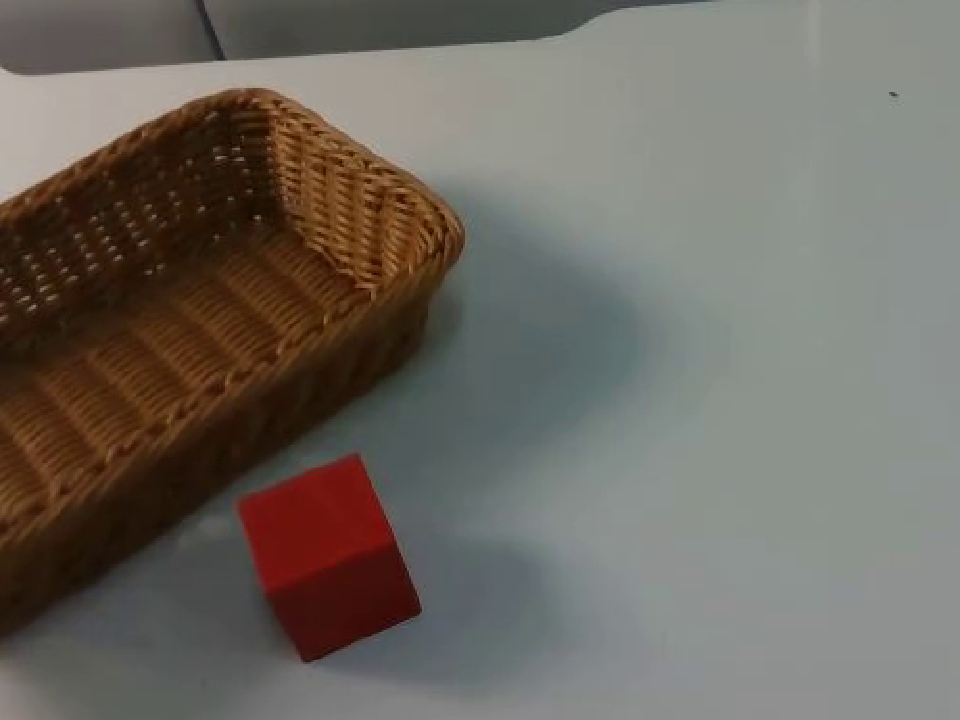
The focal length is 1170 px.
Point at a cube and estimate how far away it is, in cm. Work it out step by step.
Location: (329, 555)
Opposite edges: (292, 476), (360, 639)
Span in pixels = √((360 - 292)² + (639 - 476)²) = 177 px
True span ≈ 6.8 cm
Depth = focal length × true span / span in pixels = 1170 × 6.8 / 177 = 44.9 cm
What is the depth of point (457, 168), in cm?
65.8
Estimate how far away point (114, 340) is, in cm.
57.5
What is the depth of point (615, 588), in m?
0.463
